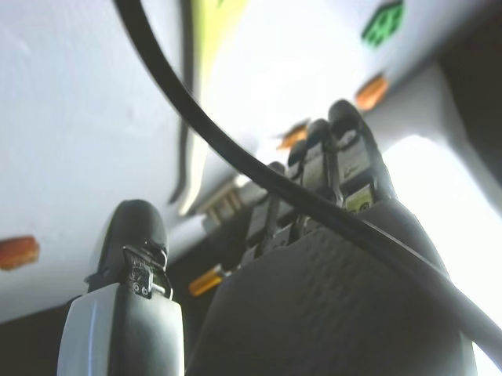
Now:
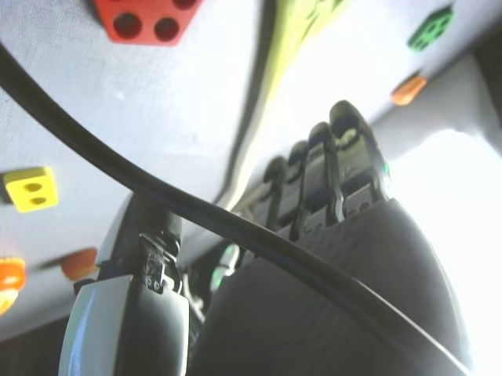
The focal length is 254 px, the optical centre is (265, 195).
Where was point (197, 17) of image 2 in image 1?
out of view
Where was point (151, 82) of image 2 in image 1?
[62, 35]
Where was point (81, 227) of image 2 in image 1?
[11, 208]
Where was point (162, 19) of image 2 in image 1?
out of view
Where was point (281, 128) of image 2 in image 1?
[236, 117]
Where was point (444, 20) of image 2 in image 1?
[395, 13]
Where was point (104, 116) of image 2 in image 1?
[11, 69]
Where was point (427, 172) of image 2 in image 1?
[395, 179]
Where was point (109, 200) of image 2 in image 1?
[39, 178]
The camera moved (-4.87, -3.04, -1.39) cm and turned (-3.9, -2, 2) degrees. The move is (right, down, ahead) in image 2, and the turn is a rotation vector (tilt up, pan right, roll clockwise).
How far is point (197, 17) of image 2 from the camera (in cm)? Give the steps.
Same point in image 1: out of view, so can't triangulate
Estimated depth ≈ 13.7 cm
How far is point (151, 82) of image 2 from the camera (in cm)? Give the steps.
Same point in image 1: (62, 35)
Lens distortion: too large to triangulate
Estimated depth ≈ 15.9 cm
